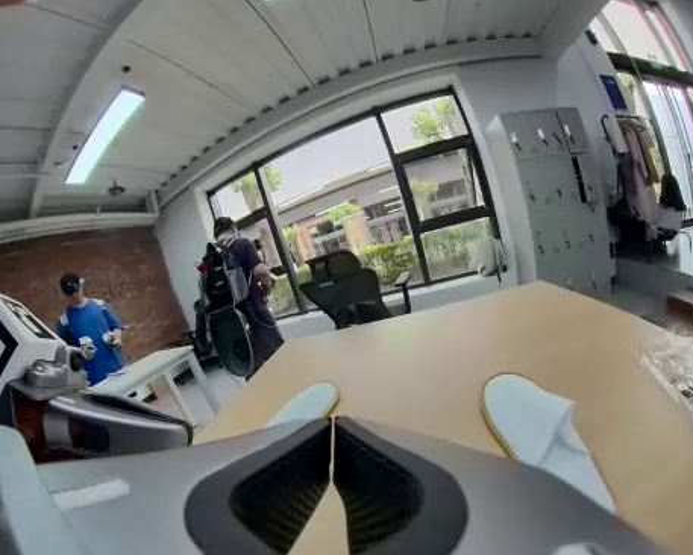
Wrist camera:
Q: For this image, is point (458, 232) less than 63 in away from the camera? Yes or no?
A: No
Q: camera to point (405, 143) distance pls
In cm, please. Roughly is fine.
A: The depth is 242 cm.
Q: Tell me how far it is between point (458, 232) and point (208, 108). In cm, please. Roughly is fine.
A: Straight line: 293 cm.
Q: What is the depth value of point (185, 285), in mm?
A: Approximately 3078 mm.
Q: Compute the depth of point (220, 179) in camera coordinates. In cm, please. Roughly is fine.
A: The camera is 283 cm from point (220, 179).
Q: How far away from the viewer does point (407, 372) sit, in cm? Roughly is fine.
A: It's 44 cm away.
